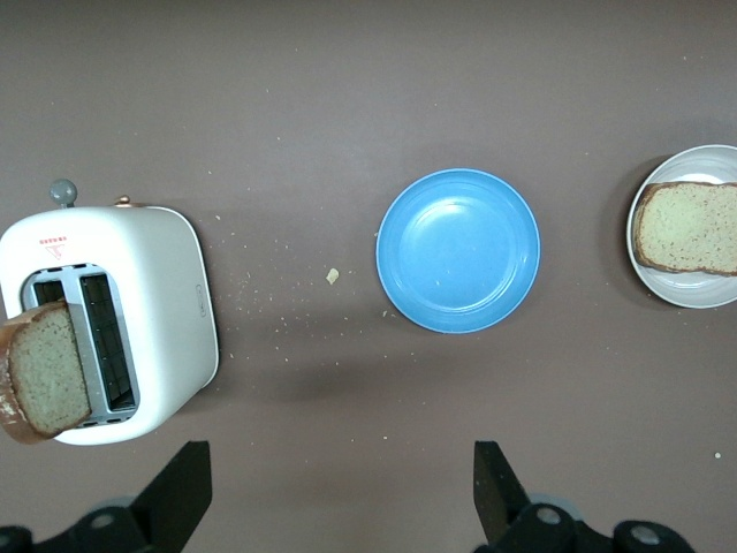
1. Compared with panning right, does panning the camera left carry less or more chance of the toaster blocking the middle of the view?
more
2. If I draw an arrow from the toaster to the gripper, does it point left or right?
right
